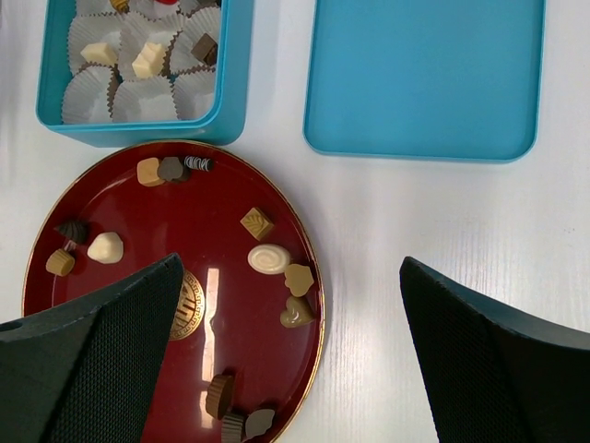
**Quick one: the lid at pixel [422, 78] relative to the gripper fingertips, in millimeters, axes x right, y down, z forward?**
112, -141, 160

